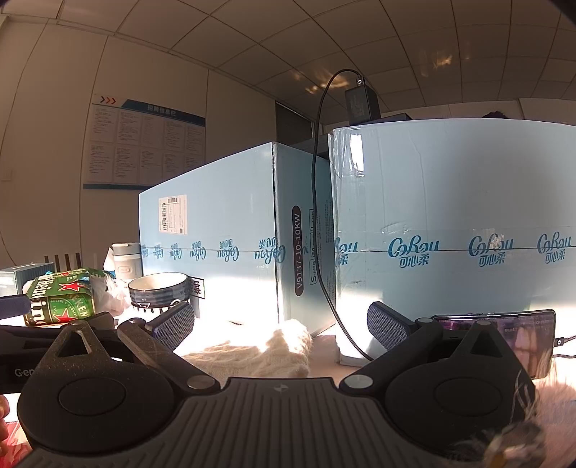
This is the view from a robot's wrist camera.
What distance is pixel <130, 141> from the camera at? 1.81 metres
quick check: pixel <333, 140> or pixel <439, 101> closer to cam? pixel <333, 140>
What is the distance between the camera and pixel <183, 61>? 2.14 metres
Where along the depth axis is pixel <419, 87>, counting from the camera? 2.69 metres
